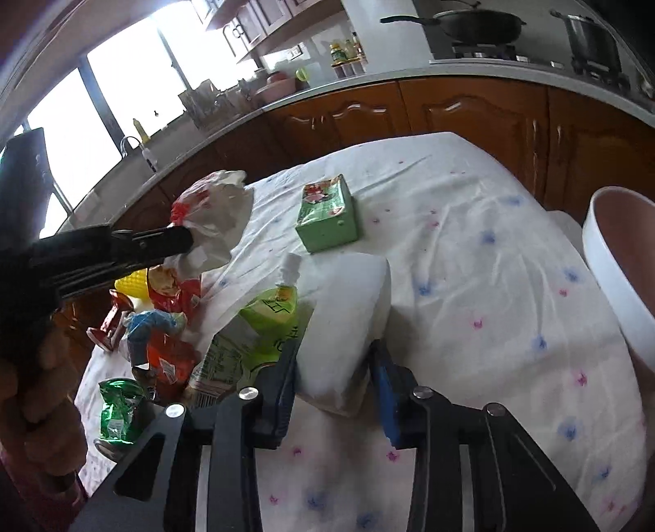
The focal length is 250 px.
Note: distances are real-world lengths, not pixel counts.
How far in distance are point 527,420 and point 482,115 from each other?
721 mm

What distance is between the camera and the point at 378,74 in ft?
1.965

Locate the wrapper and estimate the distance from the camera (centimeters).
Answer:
(217, 213), 14.9 centimeters

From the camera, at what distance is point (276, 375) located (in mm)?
93

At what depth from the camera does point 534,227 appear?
0.156 metres

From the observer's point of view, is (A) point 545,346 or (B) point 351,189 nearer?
(A) point 545,346

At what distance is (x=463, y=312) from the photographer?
14.1 centimetres

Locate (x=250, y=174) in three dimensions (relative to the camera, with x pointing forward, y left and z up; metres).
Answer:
(1.286, 0.464, 0.603)

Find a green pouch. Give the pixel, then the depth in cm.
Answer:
(270, 311), 15.8 cm

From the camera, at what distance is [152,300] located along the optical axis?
8.02 inches

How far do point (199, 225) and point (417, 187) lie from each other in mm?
212

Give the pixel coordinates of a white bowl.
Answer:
[614, 278]

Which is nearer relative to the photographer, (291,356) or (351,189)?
(291,356)

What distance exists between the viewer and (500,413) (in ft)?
0.206

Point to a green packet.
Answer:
(121,409)

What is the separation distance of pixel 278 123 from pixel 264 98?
562mm

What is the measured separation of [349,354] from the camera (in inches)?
4.19

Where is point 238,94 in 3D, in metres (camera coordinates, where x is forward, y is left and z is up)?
(1.293, 0.645, 1.283)

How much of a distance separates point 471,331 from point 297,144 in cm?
134.2

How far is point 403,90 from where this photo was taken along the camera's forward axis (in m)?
0.597

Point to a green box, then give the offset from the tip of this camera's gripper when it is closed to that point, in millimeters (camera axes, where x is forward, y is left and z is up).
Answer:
(328, 217), offset (80, 5, 90)

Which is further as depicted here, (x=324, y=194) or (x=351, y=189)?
(x=351, y=189)
